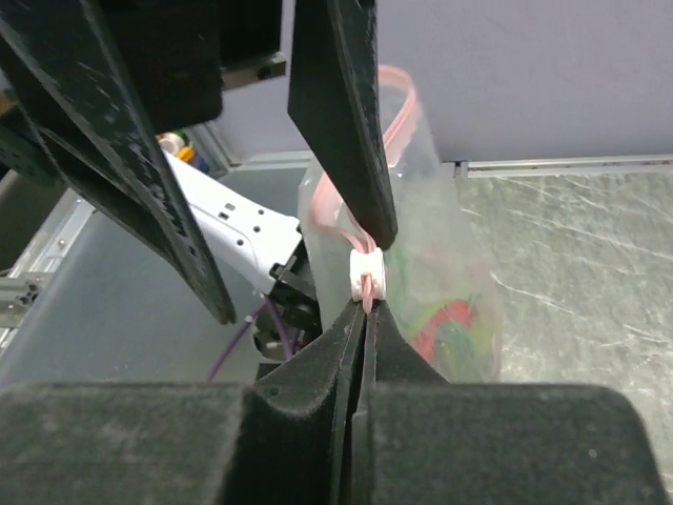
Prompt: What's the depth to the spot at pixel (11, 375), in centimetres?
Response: 62.0 centimetres.

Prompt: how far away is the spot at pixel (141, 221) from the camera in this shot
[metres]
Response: 0.150 metres.

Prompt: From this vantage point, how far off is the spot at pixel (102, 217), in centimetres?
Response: 75.6 centimetres.

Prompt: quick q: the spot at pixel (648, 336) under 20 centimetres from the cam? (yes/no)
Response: No.

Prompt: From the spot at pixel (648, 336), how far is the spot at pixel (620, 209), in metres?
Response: 0.163 metres.

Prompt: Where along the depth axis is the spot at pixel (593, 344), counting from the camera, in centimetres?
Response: 43.2 centimetres.

